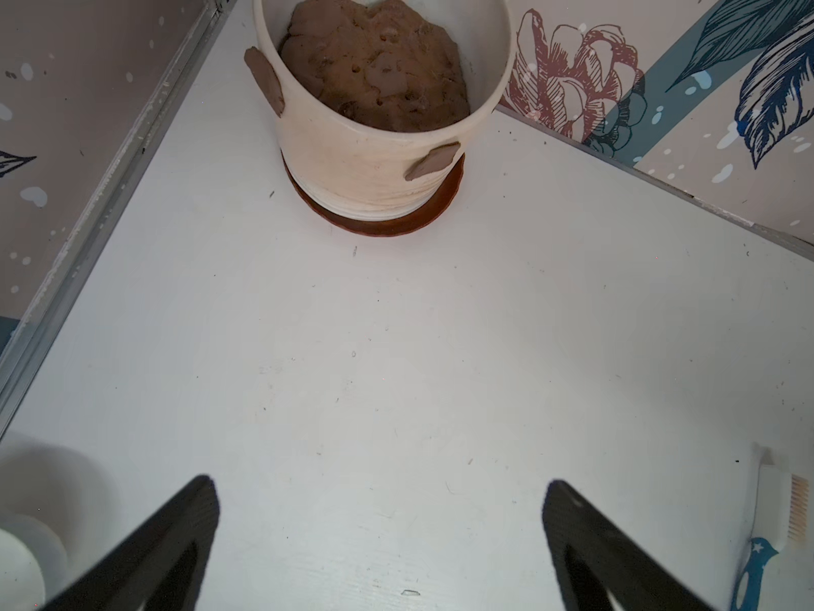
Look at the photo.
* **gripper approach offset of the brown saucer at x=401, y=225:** 13 in
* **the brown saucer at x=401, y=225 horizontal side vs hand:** right
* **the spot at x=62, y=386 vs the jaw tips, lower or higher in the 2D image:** higher
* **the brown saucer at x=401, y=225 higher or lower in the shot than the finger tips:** higher
